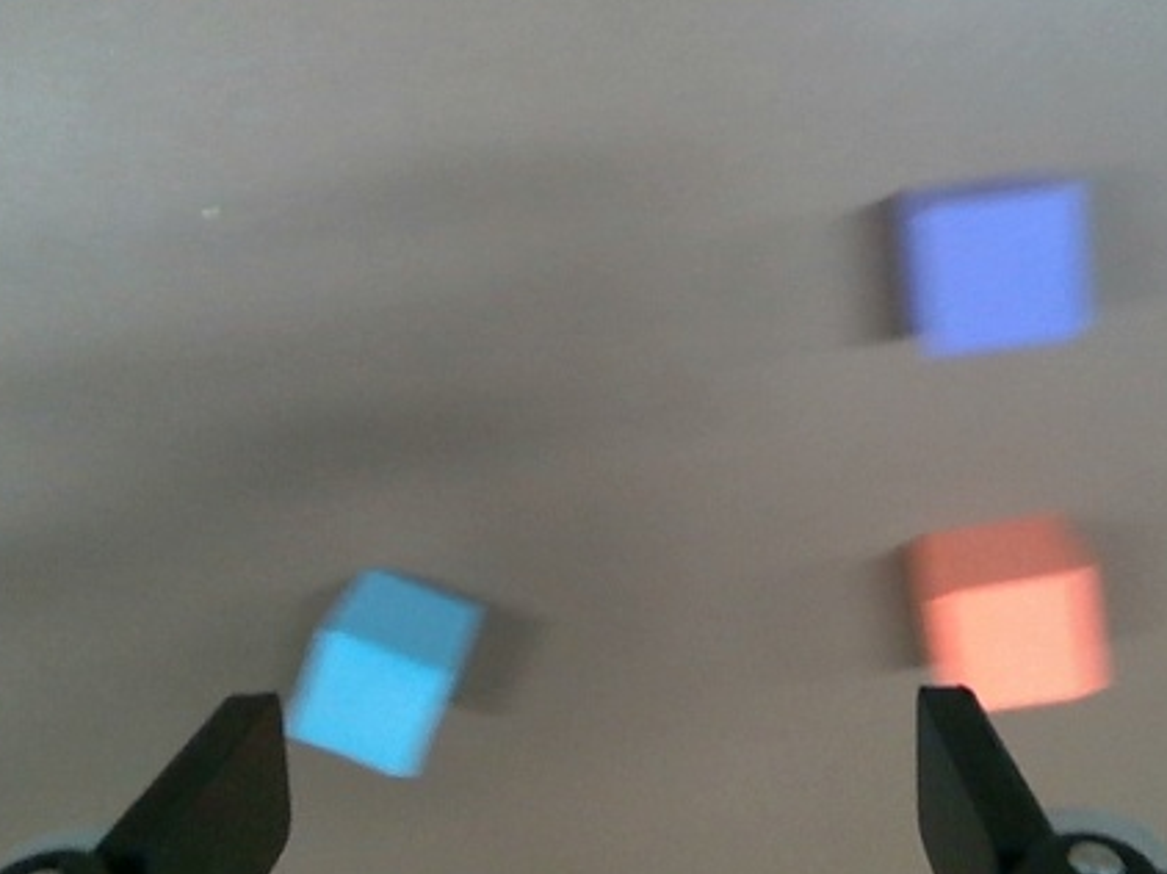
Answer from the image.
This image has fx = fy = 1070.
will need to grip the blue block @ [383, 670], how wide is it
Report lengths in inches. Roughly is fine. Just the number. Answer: 3
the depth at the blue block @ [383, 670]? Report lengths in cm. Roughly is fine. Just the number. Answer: 49
